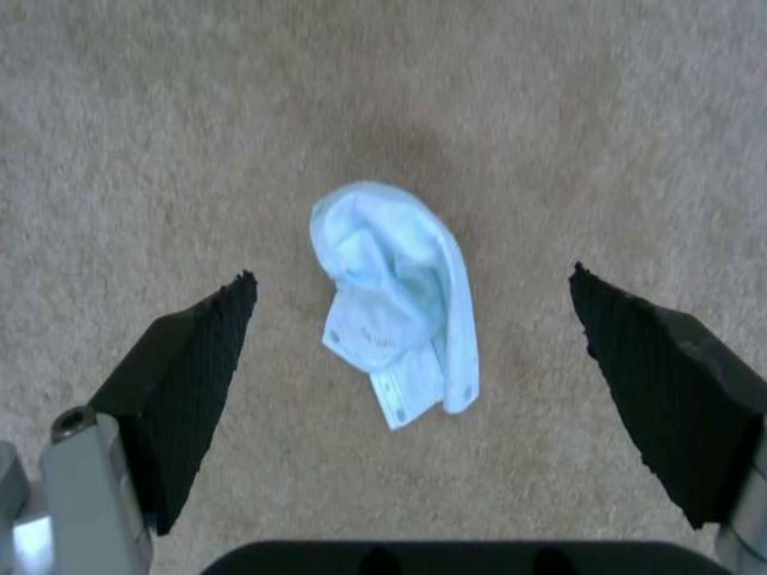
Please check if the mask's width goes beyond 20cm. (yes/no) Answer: No.
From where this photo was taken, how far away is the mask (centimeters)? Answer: 22.2cm.
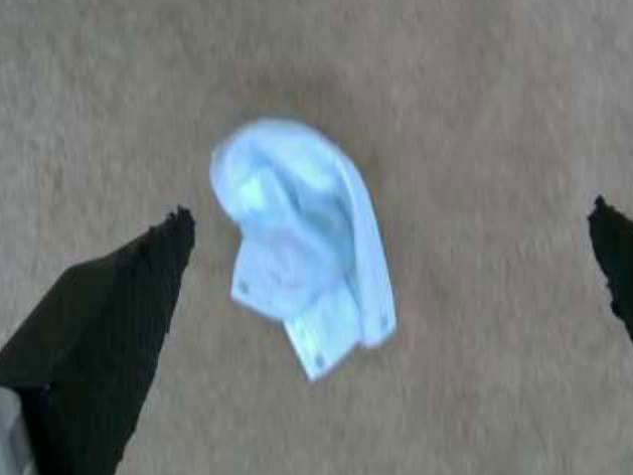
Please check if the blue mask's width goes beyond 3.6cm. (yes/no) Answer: Yes.
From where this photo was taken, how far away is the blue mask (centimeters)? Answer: 27.4cm.
